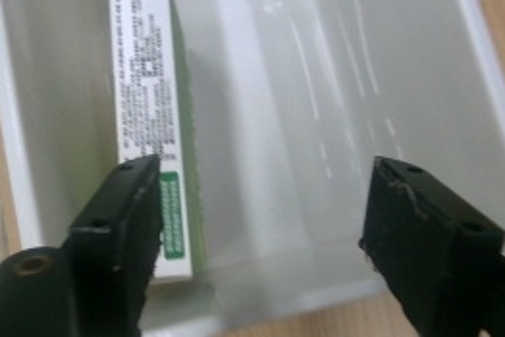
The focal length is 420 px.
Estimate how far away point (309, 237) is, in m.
0.270
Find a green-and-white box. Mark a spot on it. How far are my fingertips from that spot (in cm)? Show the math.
Where the fingertips would meet: at (256, 193), depth ≈ 11.2 cm
Green-and-white box: at (147, 124), depth ≈ 17.0 cm
Ahead = object depth - fingertip depth = 17.0 - 11.2 = 5.8 cm
Right of the fingertips ≈ -3.9 cm
Down from the fingertips ≈ -2.5 cm
Distance = √(ahead² + right² + down²) = √(5.8² + (-3.9)² + (-2.5)²) = 7.4 cm
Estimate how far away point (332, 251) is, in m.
0.267
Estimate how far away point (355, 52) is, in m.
0.262
